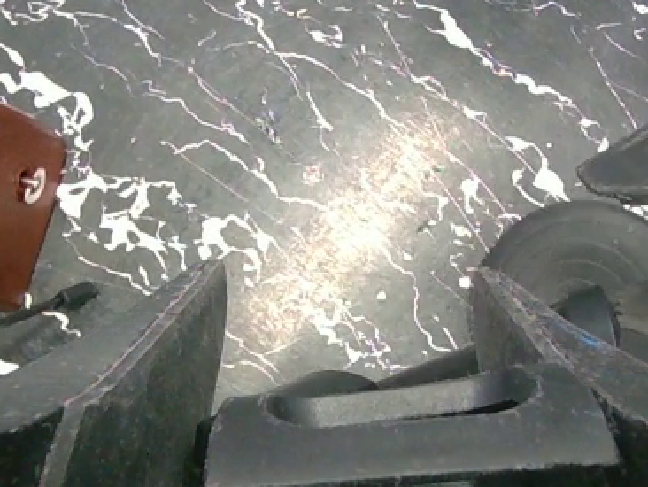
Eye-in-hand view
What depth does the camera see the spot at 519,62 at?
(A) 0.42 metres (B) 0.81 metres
A
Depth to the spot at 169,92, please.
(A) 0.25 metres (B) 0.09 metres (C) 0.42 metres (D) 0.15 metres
C
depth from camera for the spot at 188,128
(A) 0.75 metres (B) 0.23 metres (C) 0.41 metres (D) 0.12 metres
C
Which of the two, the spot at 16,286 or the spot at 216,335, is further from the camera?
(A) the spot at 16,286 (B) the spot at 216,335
A
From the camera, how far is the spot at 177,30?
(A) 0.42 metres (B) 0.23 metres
A
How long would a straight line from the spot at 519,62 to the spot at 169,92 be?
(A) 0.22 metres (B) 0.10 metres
A
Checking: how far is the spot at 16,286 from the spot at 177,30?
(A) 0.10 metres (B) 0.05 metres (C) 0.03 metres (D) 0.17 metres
D
